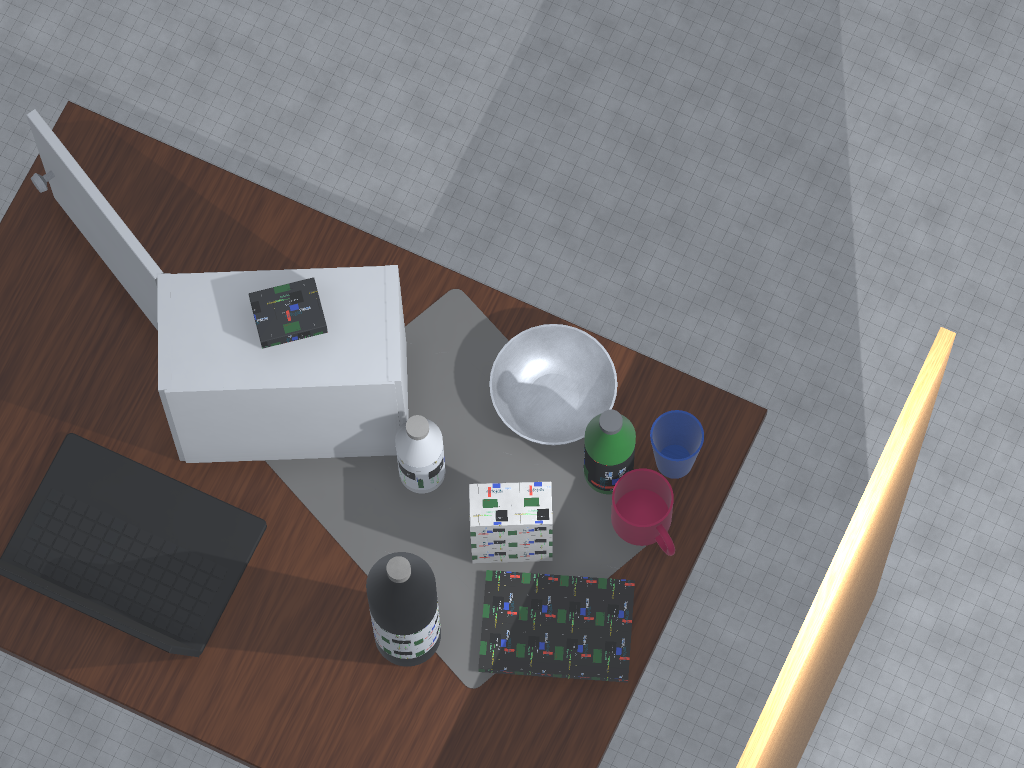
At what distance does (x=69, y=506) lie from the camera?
15.957ft

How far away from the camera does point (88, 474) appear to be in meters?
4.879

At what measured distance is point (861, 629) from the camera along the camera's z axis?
17.914 feet

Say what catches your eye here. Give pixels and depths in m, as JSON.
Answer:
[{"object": "bottle", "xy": [420, 454], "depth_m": 4.740}, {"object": "box", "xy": [288, 313], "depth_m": 4.625}]

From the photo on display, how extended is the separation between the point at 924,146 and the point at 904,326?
11.93 inches

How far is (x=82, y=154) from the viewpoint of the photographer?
5.045 metres

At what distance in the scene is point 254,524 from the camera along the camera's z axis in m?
4.854

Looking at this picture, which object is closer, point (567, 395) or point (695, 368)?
point (567, 395)

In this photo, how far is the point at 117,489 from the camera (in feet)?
15.984

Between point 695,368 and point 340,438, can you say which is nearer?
point 340,438

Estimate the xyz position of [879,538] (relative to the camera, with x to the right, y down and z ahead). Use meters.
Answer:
(0.481, 0.202, 4.774)

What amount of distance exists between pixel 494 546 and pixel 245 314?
45.3cm

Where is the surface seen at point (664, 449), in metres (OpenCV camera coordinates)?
(0.204, 0.088, 4.891)

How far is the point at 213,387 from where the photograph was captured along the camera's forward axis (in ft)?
15.161

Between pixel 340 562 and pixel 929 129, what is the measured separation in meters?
1.399

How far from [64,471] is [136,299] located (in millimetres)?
256

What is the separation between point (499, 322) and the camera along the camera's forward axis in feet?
16.265

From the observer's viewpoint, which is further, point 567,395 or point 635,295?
point 635,295
